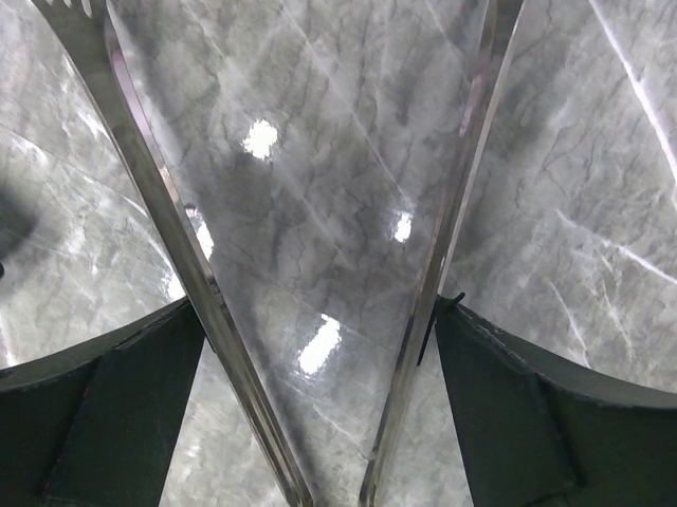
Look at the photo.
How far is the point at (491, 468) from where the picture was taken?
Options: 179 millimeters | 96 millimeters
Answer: 96 millimeters
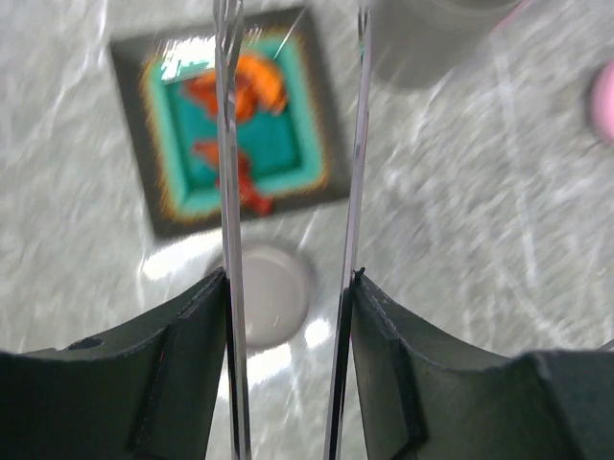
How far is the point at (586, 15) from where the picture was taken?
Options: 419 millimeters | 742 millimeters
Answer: 419 millimeters
